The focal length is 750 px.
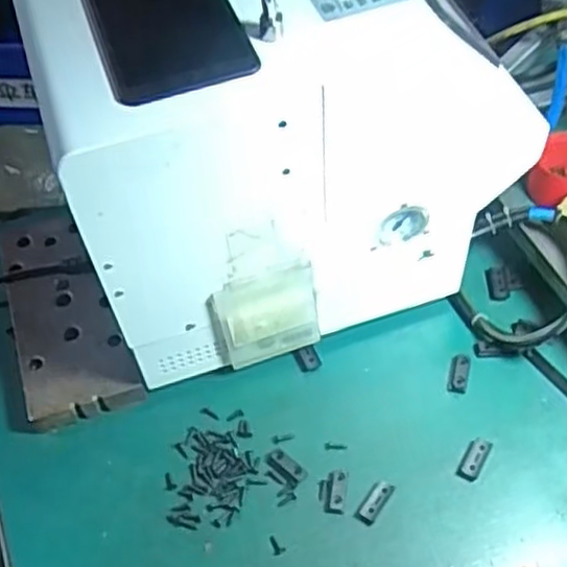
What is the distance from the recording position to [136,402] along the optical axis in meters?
0.668

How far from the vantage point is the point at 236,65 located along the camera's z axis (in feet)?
1.568

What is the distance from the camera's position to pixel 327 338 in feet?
2.260

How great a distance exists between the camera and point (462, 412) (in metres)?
0.642

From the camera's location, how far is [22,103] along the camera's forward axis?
50.35 inches

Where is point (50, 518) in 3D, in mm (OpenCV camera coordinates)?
(-197, 199, 614)

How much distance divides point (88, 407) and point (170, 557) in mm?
158

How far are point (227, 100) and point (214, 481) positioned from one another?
31.5 cm

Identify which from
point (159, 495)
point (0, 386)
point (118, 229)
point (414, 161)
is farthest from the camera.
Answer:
point (0, 386)

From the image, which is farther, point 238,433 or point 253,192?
point 238,433

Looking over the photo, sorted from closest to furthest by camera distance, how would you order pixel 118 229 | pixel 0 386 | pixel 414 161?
pixel 118 229, pixel 414 161, pixel 0 386

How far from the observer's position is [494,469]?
23.77 inches

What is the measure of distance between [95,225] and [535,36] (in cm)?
48.9

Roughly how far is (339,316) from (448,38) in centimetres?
25.5

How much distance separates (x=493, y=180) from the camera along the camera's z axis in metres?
0.597

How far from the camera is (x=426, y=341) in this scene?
27.42 inches

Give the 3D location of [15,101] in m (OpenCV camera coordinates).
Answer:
(-0.446, -0.299, 1.277)

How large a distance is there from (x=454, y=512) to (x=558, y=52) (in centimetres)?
43.5

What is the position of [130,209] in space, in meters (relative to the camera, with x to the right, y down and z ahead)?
(-0.100, -0.047, 0.492)

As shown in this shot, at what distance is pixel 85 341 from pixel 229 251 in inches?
8.45

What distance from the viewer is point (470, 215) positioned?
0.622m

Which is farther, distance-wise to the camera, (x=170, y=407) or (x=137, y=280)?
(x=170, y=407)

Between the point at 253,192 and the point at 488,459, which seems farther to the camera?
the point at 488,459
